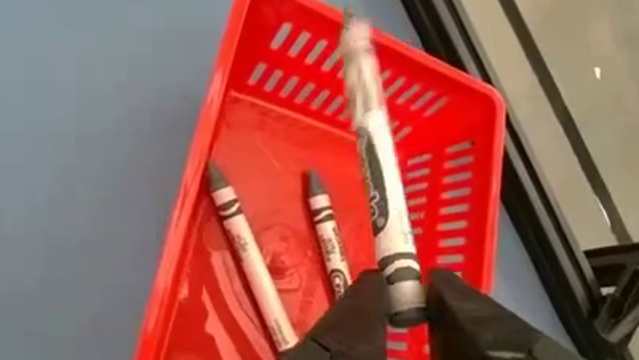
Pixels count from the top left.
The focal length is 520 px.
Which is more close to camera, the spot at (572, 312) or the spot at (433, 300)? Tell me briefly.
The spot at (433, 300), it seems.

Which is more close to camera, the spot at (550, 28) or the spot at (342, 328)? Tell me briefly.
The spot at (342, 328), it seems.

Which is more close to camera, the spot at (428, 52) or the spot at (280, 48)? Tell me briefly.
The spot at (280, 48), it seems.

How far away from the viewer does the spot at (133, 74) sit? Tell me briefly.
I'd estimate 20.4 centimetres.

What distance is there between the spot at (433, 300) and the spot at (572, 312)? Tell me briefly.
Roughly 20.6 centimetres in a straight line.

